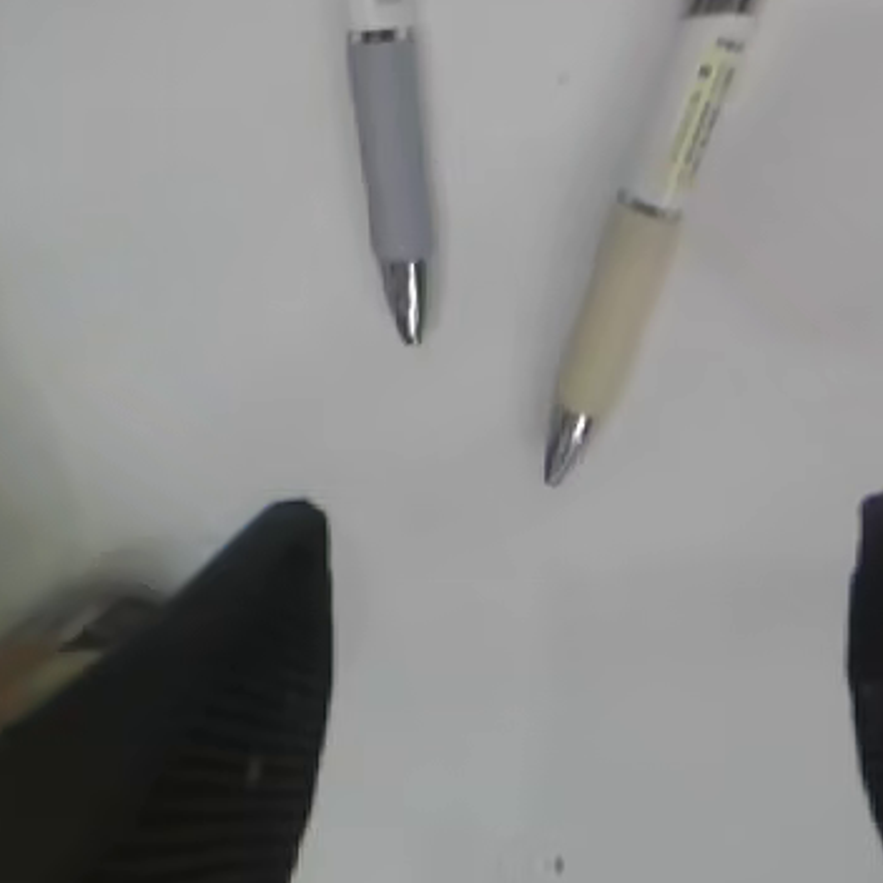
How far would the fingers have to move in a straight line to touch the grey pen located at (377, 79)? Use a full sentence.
The grey pen located at (377, 79) is located 11.8 cm from the end effector's fingertips.
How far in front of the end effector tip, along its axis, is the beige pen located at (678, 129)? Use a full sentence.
Counting only the direction the gripper points, the beige pen located at (678, 129) is ahead of the jaw tips by 10.1 cm.
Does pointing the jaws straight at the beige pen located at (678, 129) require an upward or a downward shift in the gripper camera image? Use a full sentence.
To be aimed dead at the beige pen located at (678, 129), I should move in my camera view up.
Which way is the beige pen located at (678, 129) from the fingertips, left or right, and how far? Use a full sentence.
Compared with the fingertips, the beige pen located at (678, 129) sits off to the side by 1.6 cm to the right.
